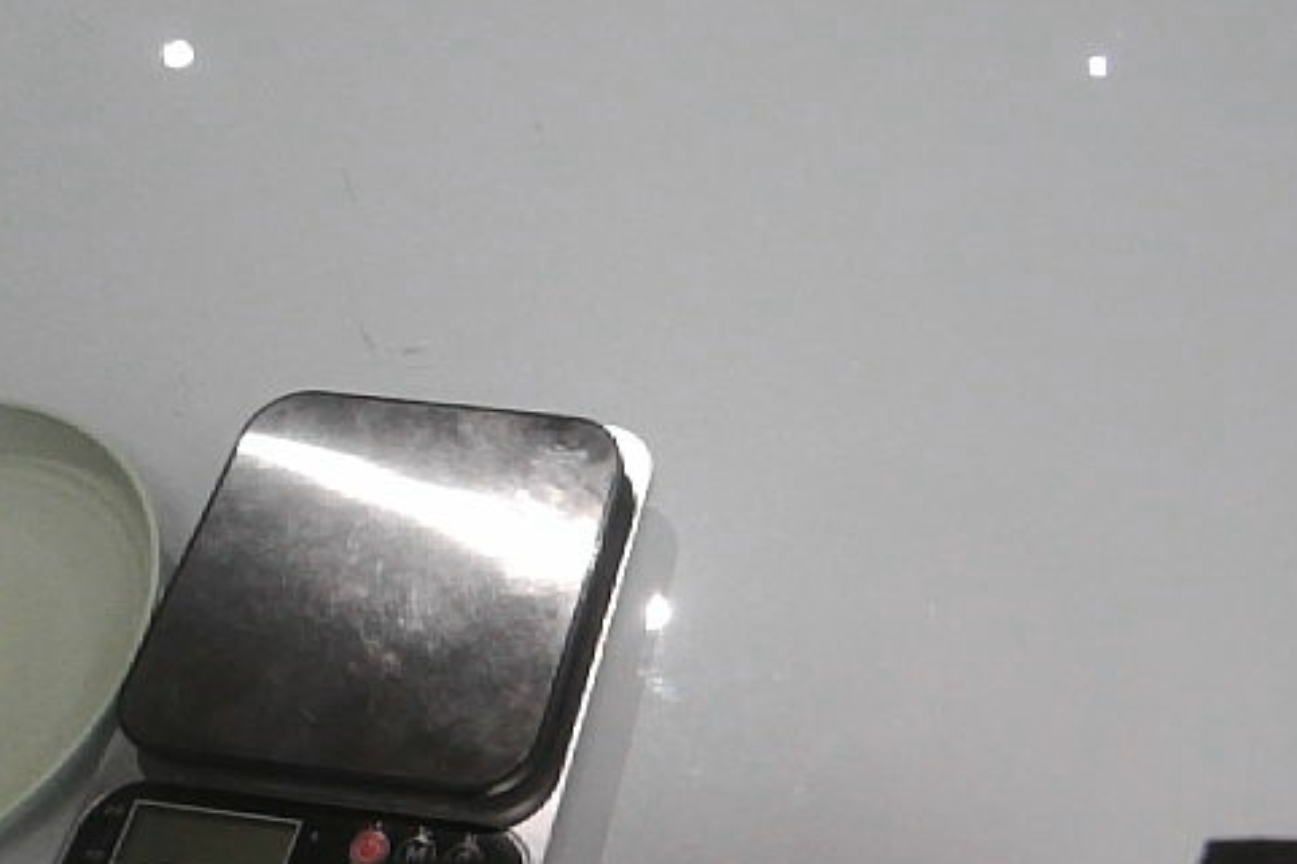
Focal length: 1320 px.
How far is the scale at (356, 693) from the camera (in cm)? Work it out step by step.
Actual size ≈ 14.2 cm
Edges: (148, 627), (570, 745)
Size in pixels = √((570 − 148)² + (745 − 627)²) = 438 px
Distance from the camera = focal length × actual size ÷ size in pixels = 1320 × 14.2 ÷ 438 = 42.8 cm
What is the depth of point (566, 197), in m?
0.579
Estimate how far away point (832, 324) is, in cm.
53.5
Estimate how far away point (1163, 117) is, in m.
0.593
